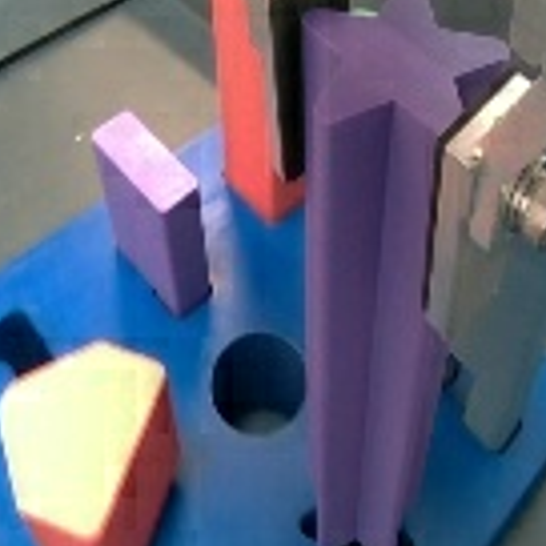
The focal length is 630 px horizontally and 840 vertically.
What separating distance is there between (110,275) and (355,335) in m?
0.19

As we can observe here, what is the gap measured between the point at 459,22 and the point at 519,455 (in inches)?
7.95

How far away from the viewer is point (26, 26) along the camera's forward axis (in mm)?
498

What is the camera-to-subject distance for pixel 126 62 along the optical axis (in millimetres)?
495

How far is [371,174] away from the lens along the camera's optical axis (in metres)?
0.13

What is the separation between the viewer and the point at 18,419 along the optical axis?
217 mm

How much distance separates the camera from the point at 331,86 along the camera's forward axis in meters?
0.13

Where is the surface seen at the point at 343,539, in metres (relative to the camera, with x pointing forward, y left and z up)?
(0.218, -0.025, -0.072)

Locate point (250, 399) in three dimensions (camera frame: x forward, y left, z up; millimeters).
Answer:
(321, 11, -49)

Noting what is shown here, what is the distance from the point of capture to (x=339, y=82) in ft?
0.42

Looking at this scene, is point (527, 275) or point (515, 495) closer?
point (527, 275)

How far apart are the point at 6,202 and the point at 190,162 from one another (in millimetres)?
135

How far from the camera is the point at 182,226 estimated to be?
278 mm

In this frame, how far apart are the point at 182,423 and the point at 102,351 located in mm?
55

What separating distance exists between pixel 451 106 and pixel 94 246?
0.788 ft

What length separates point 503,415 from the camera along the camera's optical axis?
0.25 m

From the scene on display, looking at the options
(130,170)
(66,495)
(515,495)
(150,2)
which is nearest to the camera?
(66,495)

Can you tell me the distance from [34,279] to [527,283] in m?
0.23

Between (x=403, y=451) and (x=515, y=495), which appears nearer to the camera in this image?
(x=403, y=451)

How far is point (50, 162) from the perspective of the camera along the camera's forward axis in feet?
1.43

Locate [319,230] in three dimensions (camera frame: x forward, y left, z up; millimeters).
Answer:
(141, -11, 7)

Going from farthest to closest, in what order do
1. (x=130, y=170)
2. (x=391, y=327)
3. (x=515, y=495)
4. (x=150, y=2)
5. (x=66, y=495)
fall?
(x=150, y=2)
(x=130, y=170)
(x=515, y=495)
(x=66, y=495)
(x=391, y=327)

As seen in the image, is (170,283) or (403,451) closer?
(403,451)
